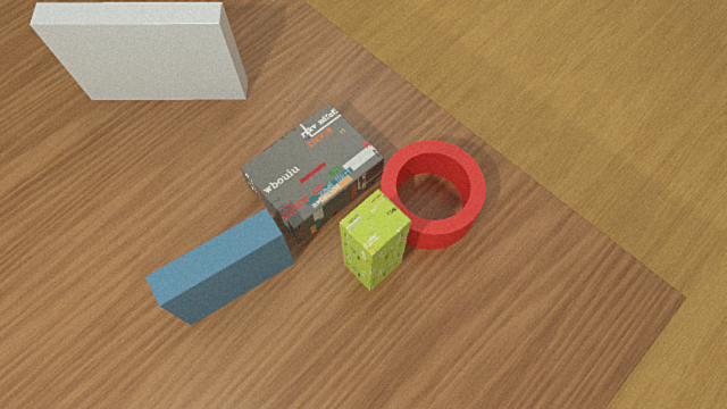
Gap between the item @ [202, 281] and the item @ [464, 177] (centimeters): 11
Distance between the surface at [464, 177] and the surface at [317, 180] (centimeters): 15
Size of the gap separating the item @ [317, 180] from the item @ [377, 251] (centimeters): 5
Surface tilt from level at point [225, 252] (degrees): 0
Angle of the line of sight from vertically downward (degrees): 23
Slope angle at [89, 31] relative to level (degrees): 90
